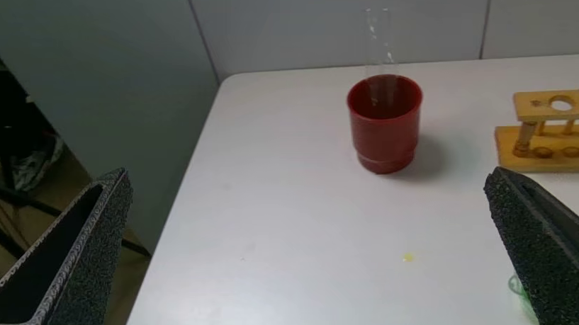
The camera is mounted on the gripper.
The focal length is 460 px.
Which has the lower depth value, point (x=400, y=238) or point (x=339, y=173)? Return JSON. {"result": "point (x=400, y=238)"}
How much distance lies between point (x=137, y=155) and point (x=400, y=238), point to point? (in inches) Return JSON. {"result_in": 27.4}
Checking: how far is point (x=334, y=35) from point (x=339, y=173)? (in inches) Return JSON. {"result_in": 9.3}
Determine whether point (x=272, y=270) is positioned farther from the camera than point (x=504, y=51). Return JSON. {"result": false}
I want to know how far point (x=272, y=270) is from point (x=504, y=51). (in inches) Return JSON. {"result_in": 17.6}
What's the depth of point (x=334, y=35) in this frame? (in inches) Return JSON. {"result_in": 27.0}
